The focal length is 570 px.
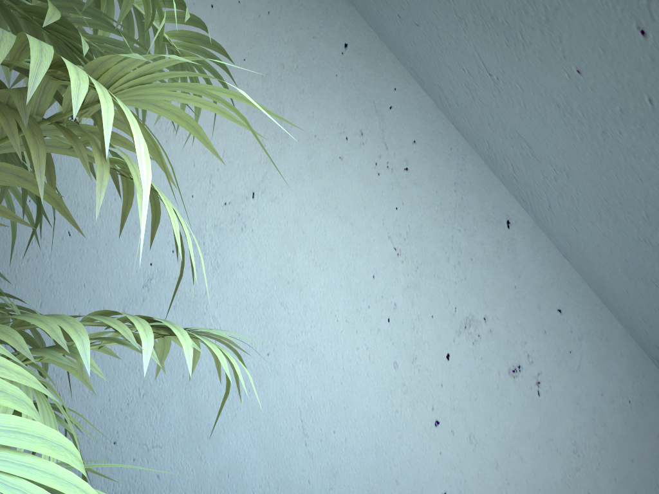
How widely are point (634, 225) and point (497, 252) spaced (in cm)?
40

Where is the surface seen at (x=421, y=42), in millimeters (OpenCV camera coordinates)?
(209, -467, 1303)

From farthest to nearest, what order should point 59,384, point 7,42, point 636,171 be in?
point 59,384 → point 636,171 → point 7,42

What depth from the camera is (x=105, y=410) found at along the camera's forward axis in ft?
4.54

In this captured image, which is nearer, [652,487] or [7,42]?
[7,42]

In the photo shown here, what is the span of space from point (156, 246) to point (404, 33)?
31.1 inches

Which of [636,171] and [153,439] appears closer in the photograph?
[636,171]

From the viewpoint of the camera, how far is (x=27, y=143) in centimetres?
40

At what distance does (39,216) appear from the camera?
1.99 feet

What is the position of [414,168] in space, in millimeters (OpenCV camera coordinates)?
(216, -200, 1459)

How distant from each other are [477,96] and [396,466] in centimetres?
90

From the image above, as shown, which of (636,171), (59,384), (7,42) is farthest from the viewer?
(59,384)

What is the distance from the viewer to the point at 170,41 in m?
0.72

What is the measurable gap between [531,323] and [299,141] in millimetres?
748

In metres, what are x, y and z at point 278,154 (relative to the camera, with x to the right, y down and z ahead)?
(-0.13, -0.23, 1.44)

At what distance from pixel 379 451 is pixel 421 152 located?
0.76 metres

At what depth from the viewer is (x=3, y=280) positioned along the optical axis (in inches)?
54.8

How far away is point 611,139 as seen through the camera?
0.97m

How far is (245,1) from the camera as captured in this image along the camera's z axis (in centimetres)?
146

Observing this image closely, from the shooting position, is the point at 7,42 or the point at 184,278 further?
the point at 184,278

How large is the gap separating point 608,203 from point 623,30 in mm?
419

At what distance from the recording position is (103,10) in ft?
2.36

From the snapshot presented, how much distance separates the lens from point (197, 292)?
141 centimetres
